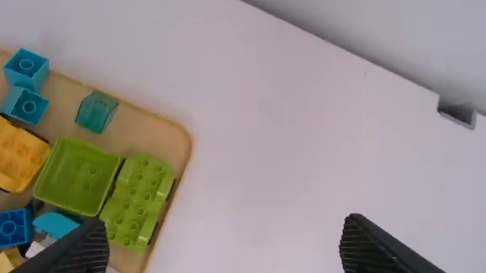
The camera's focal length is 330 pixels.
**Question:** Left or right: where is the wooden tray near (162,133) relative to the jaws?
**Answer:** Left.

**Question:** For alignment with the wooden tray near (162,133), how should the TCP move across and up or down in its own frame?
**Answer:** Left by 0.074 m and down by 0.119 m.

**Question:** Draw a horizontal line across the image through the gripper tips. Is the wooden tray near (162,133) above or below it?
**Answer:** Above.

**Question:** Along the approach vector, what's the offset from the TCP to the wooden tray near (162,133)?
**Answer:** 0.273 m.

